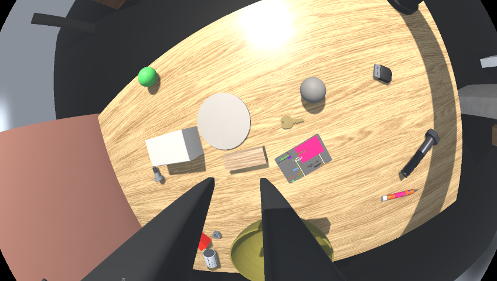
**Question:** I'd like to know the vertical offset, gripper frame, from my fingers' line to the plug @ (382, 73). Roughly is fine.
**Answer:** The plug @ (382, 73) is 0.11m up.

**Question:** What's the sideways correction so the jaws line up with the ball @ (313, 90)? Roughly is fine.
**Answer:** For the ball @ (313, 90): 0.09m to the right.

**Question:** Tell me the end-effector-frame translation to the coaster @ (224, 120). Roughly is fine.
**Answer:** 0.04m to the left, 0.01m up and 0.19m forward to reach the coaster @ (224, 120).

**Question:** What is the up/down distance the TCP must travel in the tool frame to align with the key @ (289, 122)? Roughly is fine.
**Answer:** Approximately 0.01m up.

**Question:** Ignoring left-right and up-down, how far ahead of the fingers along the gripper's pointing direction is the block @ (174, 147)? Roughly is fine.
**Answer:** About 0.15m.

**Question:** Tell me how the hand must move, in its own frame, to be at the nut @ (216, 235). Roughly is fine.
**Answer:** Move the gripper 0.07m to the left, 0.26m down and 0.18m forward.

